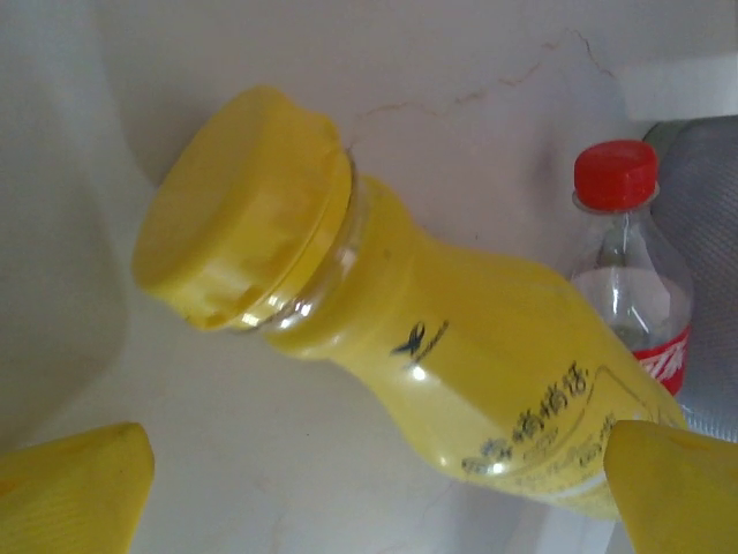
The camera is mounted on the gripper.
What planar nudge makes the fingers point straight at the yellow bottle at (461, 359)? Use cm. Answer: right by 1.8 cm; up by 1.3 cm
